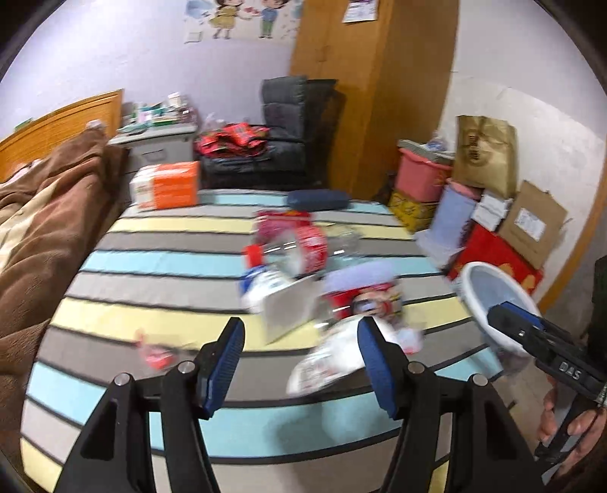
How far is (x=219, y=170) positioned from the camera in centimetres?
79.7

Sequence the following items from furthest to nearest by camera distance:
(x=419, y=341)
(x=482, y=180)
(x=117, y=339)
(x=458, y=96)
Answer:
(x=458, y=96) → (x=482, y=180) → (x=419, y=341) → (x=117, y=339)

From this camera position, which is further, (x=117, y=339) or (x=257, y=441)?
(x=117, y=339)

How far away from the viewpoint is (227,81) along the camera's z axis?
3.449ft

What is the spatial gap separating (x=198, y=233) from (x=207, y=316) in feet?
0.54

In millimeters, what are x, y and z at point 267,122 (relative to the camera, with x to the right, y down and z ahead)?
(-164, -706, 1026)

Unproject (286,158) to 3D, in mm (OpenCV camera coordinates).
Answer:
(-53, -420, 890)

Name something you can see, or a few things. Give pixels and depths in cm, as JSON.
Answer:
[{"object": "small red wrapper", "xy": [158, 355], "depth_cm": 16.4}, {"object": "flat white card", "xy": [290, 307], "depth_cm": 21.3}, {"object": "white trash bin", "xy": [474, 277], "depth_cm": 40.3}, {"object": "crumpled white wrapper", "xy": [330, 360], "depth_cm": 14.4}, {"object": "striped mat", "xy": [152, 266], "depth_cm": 26.6}, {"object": "red label", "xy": [304, 247], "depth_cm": 26.6}]

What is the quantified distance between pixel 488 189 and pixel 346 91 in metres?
0.72

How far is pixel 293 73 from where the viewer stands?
3.648 ft

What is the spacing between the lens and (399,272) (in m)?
0.34

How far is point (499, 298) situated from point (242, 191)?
64.1 cm

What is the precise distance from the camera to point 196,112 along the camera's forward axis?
108.7 cm

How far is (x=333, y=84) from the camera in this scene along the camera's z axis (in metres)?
0.73

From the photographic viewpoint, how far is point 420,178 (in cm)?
88.0

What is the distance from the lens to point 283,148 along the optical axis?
86.3cm

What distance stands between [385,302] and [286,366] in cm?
11.4

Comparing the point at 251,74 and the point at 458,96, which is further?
the point at 251,74
